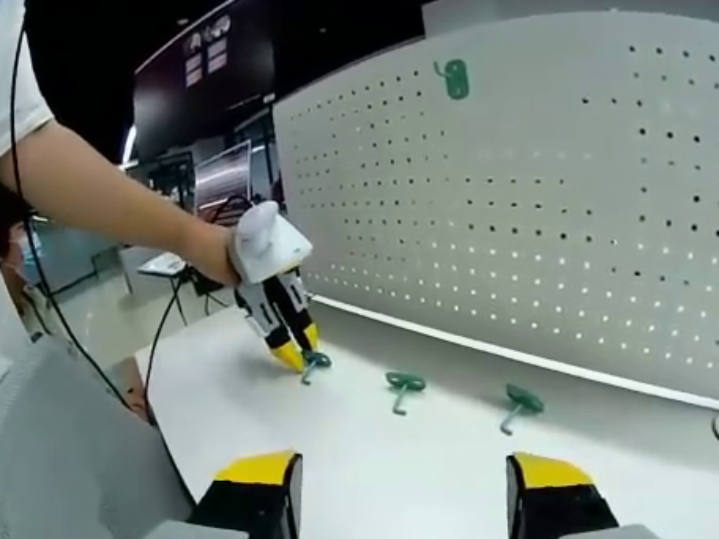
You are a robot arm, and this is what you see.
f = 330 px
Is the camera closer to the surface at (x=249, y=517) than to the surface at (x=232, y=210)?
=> yes
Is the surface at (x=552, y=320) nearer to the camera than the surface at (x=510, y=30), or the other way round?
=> the surface at (x=510, y=30)
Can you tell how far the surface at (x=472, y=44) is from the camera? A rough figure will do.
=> 270 millimetres
